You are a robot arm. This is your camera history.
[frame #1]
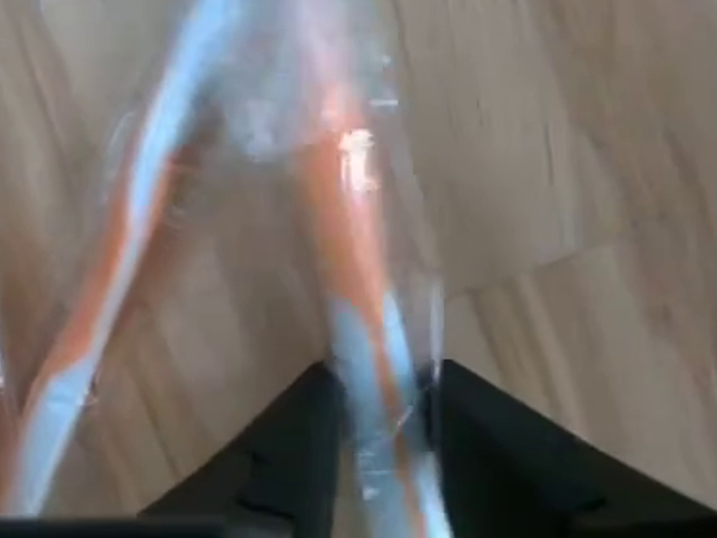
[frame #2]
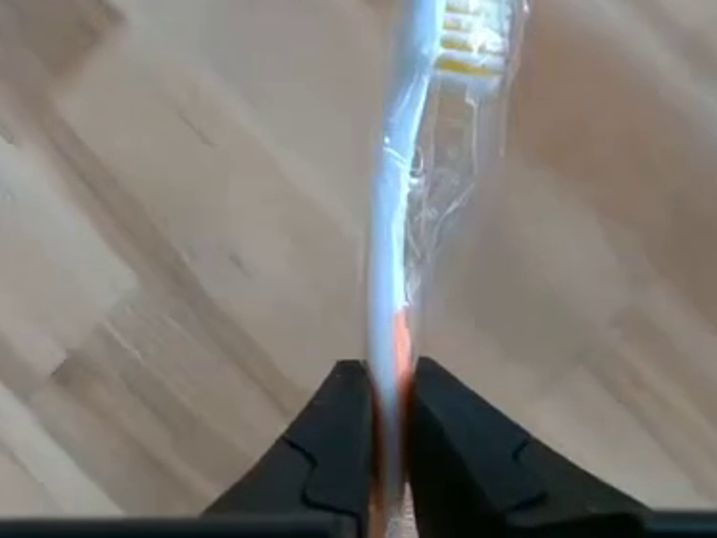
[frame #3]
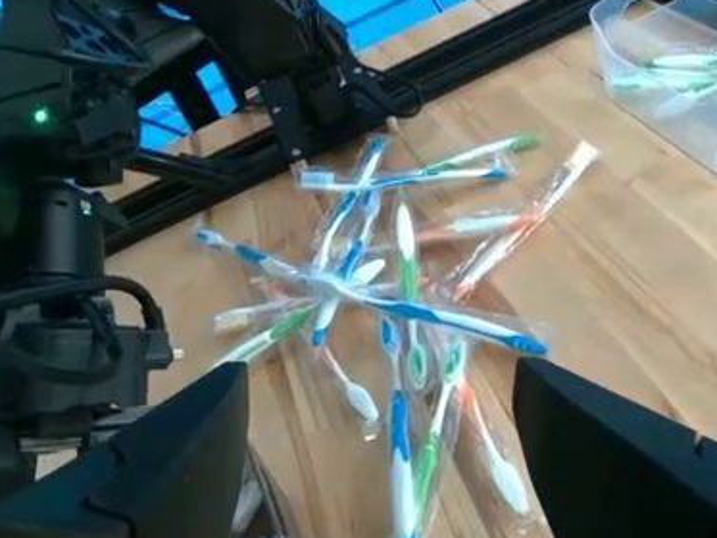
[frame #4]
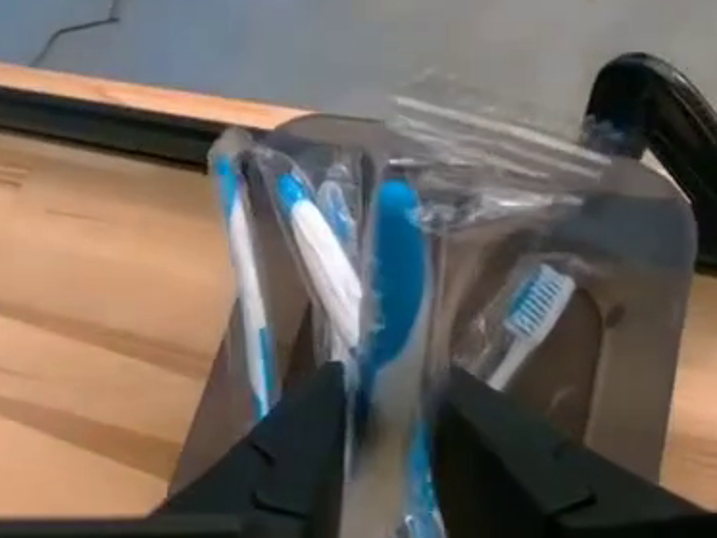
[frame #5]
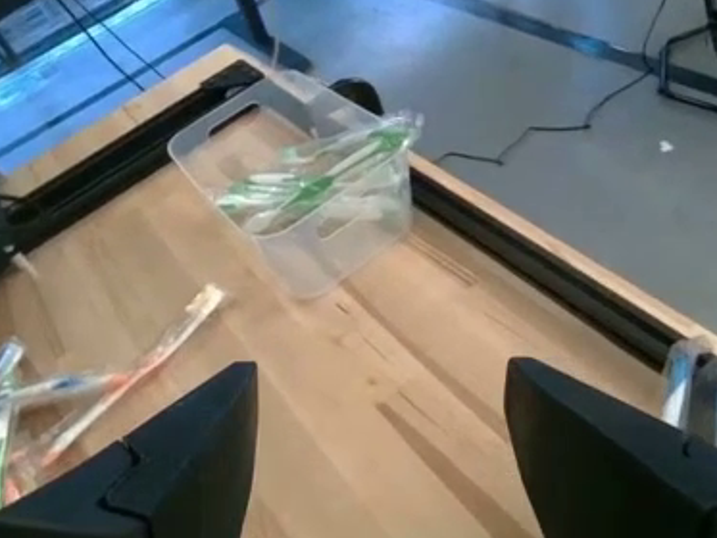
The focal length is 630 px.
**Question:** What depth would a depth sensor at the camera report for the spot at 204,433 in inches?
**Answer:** 2.9 inches

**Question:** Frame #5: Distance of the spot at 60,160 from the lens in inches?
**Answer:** 29.3 inches

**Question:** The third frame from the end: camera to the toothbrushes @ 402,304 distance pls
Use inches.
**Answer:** 18.1 inches

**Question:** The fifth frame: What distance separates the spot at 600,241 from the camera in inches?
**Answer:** 61.2 inches

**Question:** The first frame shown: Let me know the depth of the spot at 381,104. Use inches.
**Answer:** 3.8 inches

